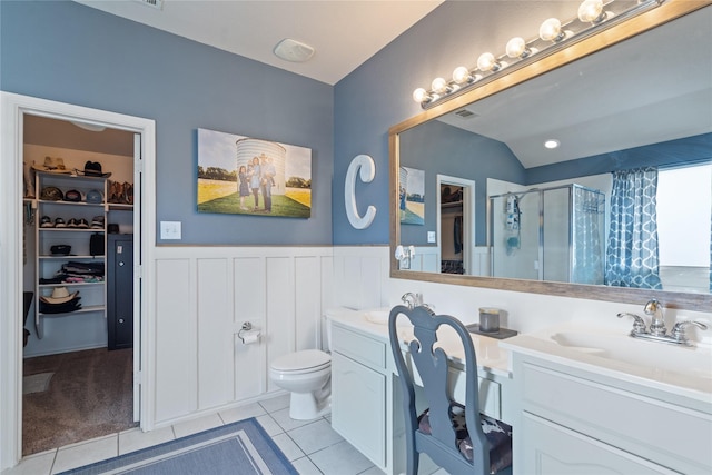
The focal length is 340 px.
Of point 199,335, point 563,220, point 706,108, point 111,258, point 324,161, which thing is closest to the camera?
point 706,108

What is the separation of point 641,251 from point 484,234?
0.69 metres

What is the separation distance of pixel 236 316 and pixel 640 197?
2454 millimetres

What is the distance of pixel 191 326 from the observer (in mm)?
2379

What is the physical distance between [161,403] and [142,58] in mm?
2283

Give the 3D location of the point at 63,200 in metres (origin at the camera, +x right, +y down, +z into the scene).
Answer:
(-3.21, -0.40, 3.76)

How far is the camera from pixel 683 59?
3.89 ft

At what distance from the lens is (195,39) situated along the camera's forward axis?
242 cm

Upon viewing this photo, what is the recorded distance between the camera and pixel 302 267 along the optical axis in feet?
9.45

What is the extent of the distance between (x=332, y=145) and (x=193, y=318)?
1.81 m

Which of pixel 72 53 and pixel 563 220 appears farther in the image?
pixel 72 53

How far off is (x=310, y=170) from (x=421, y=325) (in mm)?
1962

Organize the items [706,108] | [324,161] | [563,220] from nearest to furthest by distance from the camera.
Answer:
[706,108], [563,220], [324,161]

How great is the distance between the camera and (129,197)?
407cm

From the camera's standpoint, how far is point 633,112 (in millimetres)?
1315

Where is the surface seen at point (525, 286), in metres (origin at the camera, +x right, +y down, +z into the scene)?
(0.80, 0.23, 1.61)

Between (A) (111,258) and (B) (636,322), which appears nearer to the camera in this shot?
(B) (636,322)

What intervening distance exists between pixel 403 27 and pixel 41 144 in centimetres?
412

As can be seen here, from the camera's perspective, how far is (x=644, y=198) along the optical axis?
4.21 feet

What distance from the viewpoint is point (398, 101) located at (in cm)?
240

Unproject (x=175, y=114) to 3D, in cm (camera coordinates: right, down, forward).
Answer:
(-125, -85, 236)

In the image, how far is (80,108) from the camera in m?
2.04

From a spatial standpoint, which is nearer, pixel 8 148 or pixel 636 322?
pixel 636 322
